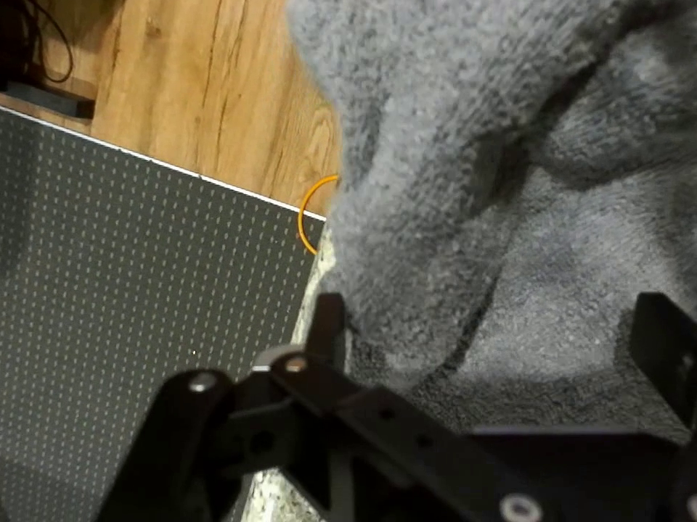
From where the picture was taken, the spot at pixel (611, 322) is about 18.0 centimetres away.
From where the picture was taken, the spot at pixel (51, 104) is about 119.7 centimetres away.
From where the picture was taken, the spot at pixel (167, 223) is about 124.2 centimetres away.
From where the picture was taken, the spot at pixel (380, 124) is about 14.8 centimetres away.
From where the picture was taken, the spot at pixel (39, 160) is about 127.1 centimetres away.
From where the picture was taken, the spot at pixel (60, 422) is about 144.9 centimetres away.
